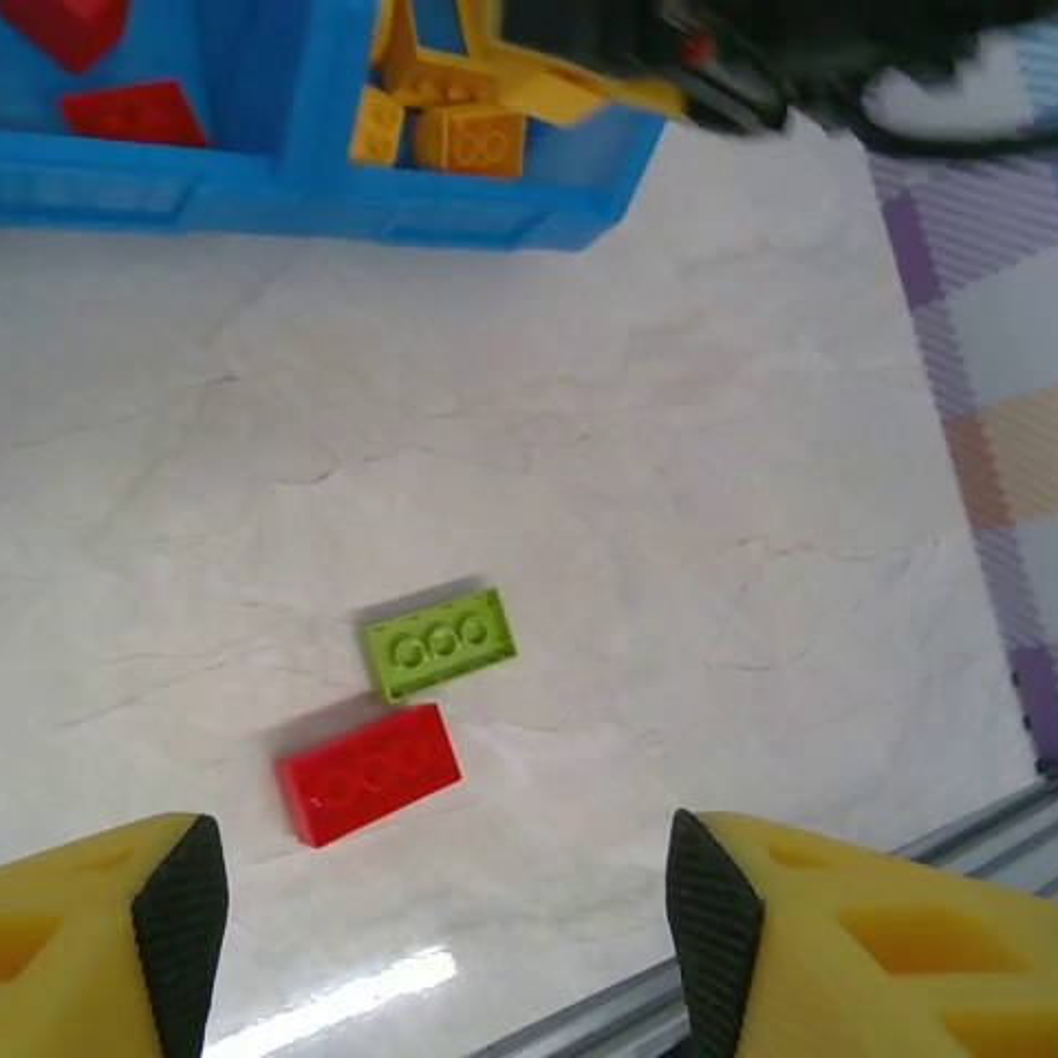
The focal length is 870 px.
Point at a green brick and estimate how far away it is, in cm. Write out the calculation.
Pixel: (424, 649)
Opposite edges: (427, 610), (450, 679)
Size in pixels = sqrt((450 - 427)**2 + (679 - 610)**2) = 73 px
Actual size ~ 3.0 cm
Depth = focal length * actual size / size in pixels = 870 * 3.0 / 73 = 35.8 cm
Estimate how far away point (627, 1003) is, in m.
0.374
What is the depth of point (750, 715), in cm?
44.2
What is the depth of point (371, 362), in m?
0.380
